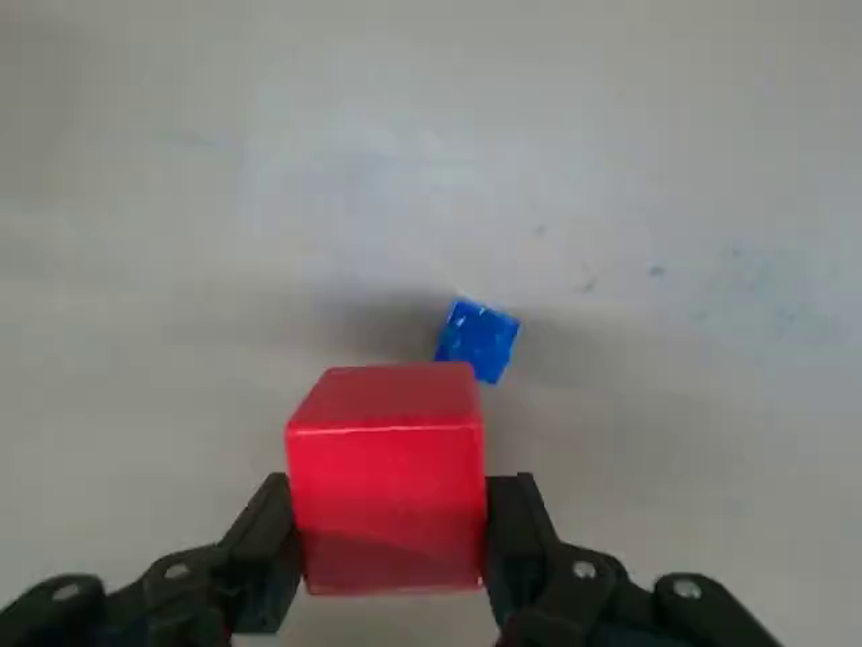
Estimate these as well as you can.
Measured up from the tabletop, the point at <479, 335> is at 1.3 inches.
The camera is 10.4 inches above the tabletop.
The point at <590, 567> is 6.8 inches above the tabletop.
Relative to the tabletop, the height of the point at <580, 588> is 7.0 inches.
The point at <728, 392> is 0.0 inches above the tabletop.
